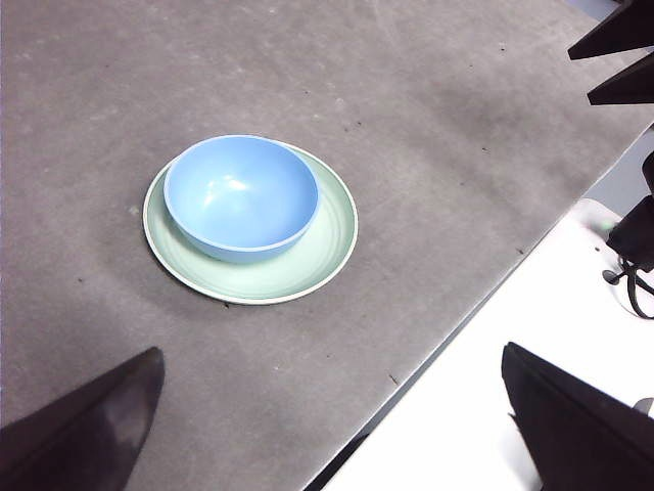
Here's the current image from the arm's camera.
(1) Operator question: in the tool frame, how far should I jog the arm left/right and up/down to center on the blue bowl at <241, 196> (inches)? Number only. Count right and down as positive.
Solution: [-3.8, 1.9]
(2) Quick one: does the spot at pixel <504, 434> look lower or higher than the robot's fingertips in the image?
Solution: lower
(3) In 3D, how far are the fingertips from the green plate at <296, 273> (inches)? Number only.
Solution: 12.4
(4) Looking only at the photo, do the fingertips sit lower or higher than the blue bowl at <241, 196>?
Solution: lower
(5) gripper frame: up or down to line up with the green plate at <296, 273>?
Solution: down
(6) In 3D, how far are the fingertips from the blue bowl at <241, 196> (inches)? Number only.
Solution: 14.6
